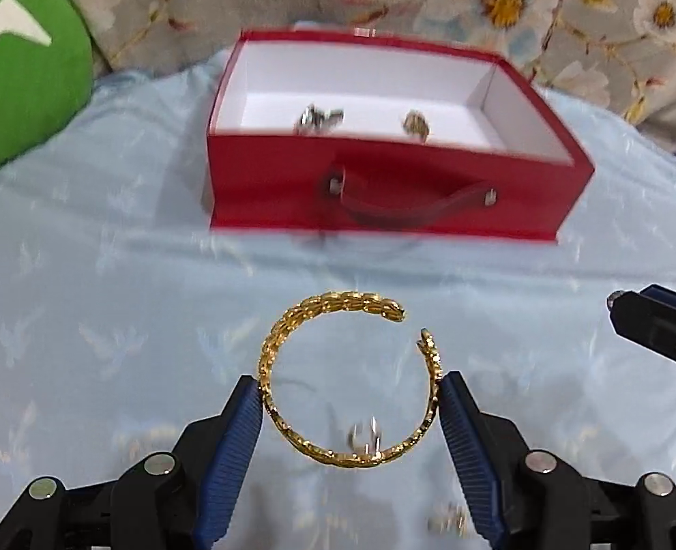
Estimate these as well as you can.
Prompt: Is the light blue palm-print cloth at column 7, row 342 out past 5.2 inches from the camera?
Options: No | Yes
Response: Yes

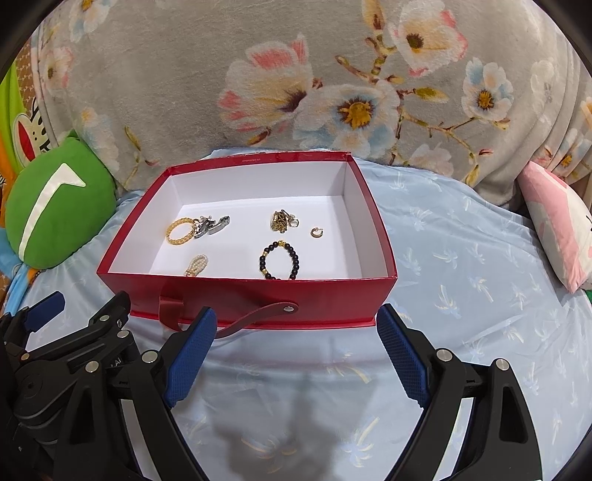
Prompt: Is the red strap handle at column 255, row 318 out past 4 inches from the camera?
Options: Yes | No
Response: Yes

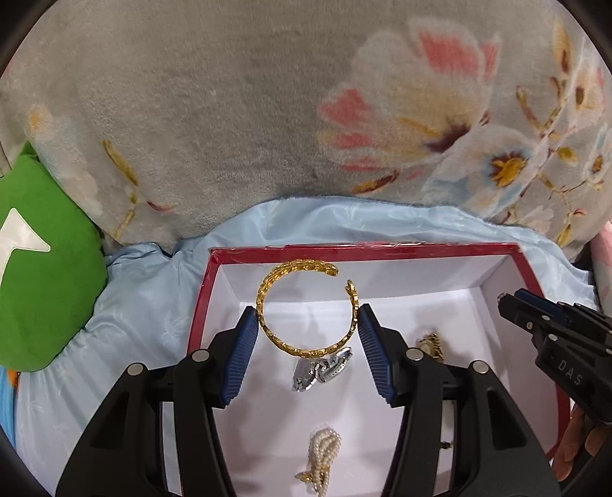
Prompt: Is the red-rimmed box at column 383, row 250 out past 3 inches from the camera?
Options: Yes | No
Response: Yes

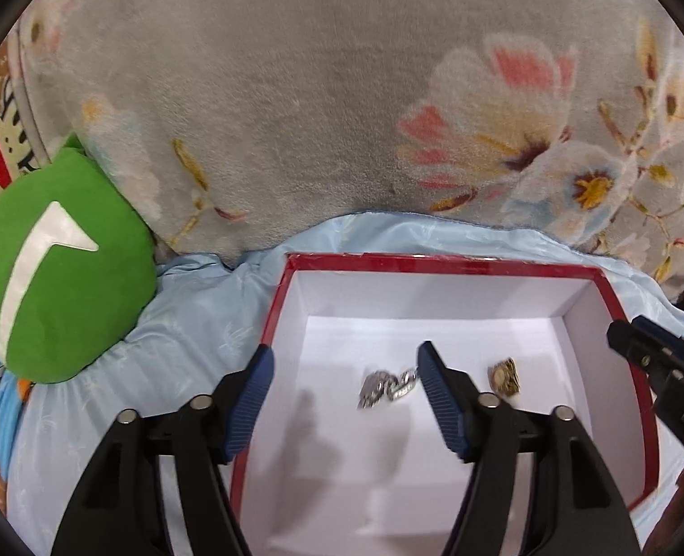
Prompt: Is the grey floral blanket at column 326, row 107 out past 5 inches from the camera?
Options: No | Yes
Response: Yes

